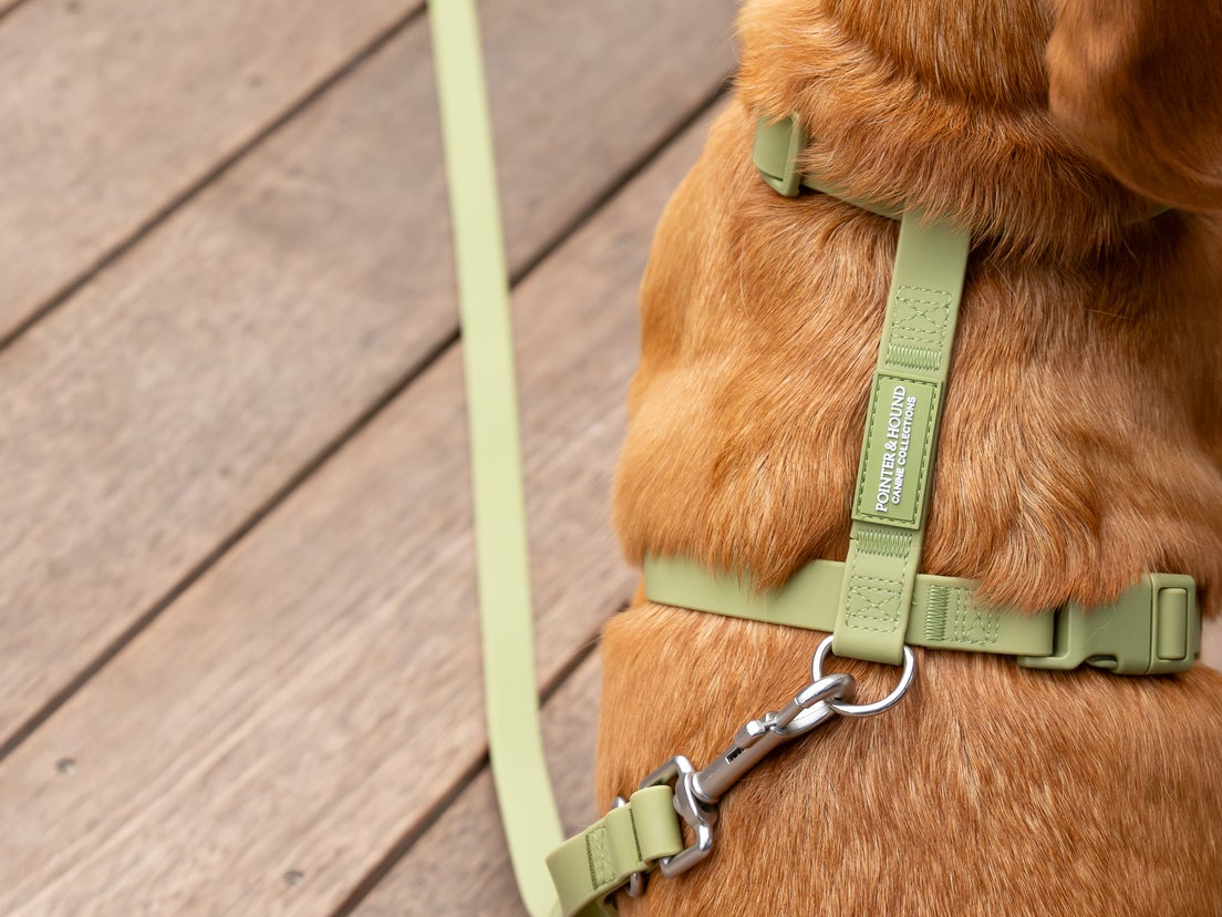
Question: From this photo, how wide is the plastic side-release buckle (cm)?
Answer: Approximately 2.5 cm.

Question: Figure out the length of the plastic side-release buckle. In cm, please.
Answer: Approximately 5.7 cm.

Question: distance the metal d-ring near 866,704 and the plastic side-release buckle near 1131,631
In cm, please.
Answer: Approximately 8.7 cm.

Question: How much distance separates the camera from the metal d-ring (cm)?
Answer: Approximately 84.2 cm.

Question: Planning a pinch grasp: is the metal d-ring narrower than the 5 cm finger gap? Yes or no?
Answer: Yes.

